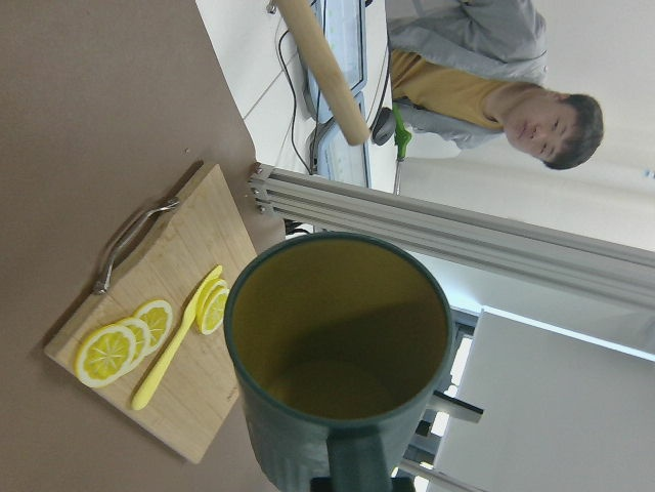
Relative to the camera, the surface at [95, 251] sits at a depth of 0.410 m.
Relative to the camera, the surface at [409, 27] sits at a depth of 1.415 m.
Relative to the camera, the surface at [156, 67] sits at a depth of 0.419 m.
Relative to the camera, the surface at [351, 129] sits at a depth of 0.175 m.
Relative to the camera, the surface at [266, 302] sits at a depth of 0.182 m.
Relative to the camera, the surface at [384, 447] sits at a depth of 0.134 m.
